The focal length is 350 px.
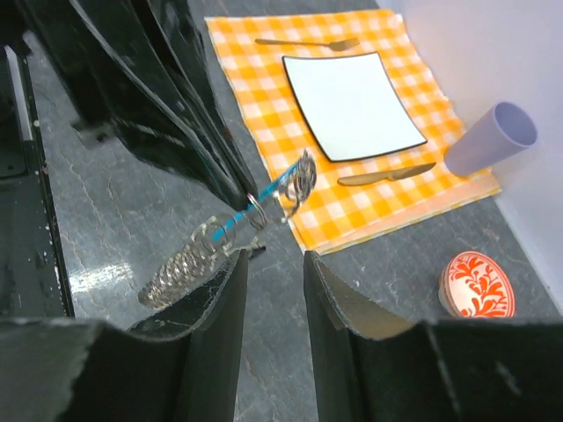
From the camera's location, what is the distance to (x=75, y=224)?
414 mm

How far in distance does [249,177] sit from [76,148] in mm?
390

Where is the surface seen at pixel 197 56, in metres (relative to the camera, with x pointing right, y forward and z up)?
(-0.038, 0.156, 0.071)

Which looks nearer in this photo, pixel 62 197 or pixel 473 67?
pixel 62 197

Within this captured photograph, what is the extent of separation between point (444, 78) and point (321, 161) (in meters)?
0.38

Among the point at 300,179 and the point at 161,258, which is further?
the point at 161,258

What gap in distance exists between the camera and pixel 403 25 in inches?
30.23

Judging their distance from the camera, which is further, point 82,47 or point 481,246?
point 481,246

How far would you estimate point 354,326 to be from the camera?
0.07m

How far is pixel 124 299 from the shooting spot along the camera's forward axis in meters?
0.40

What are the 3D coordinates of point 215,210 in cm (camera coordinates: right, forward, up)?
(-8.9, 47.4, 0.2)

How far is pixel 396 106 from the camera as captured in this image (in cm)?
64.1

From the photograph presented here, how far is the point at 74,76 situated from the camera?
0.16 m

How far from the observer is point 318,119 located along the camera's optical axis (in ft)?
1.88

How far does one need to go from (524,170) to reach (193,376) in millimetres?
727

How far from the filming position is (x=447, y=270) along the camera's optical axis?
1.583 ft

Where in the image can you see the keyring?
[189,262]

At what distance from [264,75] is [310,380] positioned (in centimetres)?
47.9
